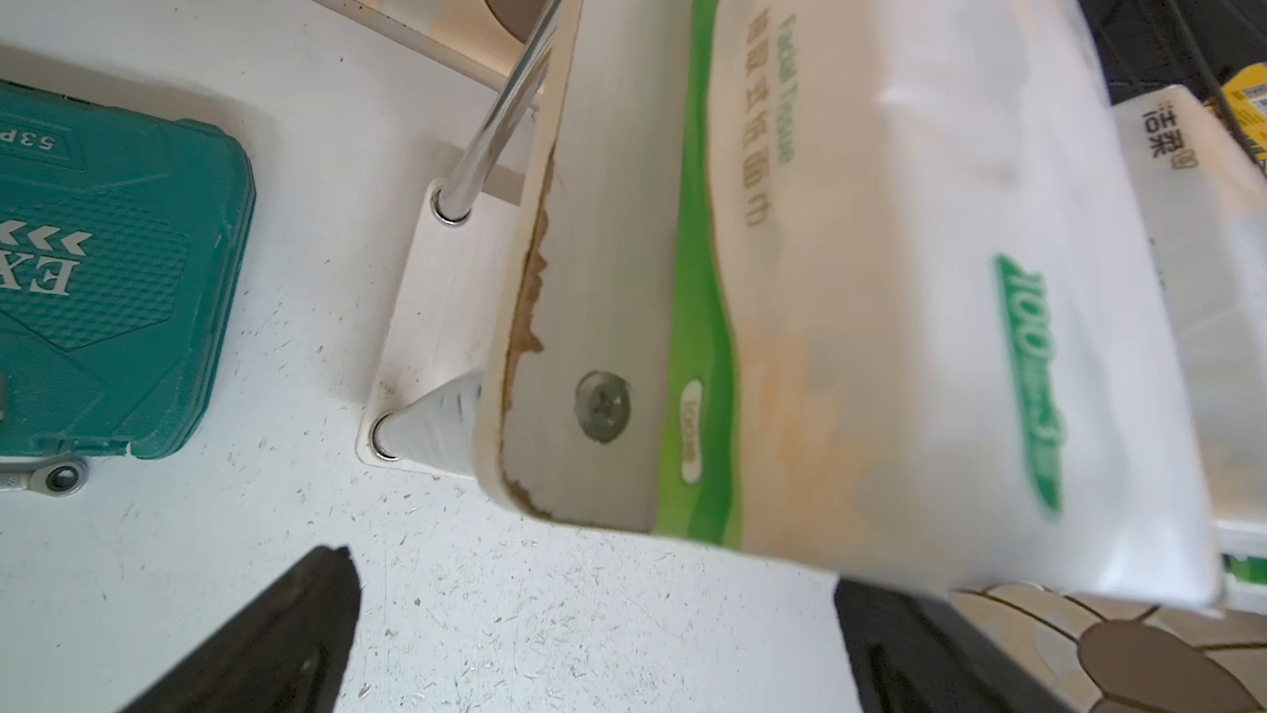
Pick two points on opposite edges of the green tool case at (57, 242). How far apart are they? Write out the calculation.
Real span ~ 18.8 cm
Edges: (52, 455), (62, 96)
Apparent span = sqrt((62 - 52)**2 + (455 - 96)**2) = 359 px
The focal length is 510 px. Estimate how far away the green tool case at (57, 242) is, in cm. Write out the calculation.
Distance = focal length * real span / apparent span = 510 * 18.8 / 359 = 26.7 cm
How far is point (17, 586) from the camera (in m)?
0.282
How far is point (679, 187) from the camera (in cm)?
11.6
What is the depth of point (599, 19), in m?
0.117
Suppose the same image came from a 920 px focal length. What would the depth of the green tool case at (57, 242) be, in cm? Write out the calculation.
Distance = focal length * real span / apparent span = 920 * 18.8 / 359 = 48.2 cm
